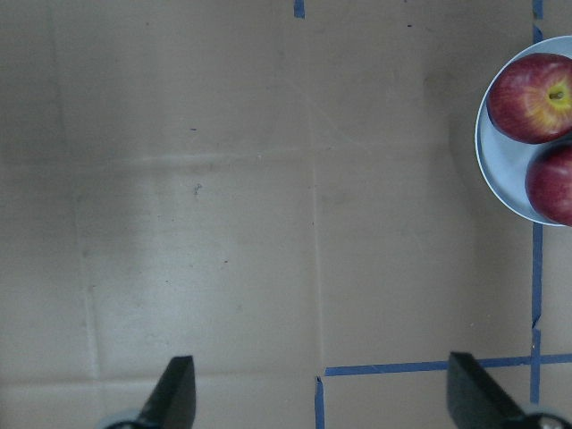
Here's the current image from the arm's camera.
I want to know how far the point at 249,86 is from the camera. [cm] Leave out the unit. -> 42.2
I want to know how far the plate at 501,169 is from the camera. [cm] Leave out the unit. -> 41.7
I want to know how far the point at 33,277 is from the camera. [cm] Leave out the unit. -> 44.4
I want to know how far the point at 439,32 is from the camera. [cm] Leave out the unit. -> 41.4
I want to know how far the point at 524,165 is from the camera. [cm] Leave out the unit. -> 41.6
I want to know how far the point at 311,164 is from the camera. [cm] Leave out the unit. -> 42.9
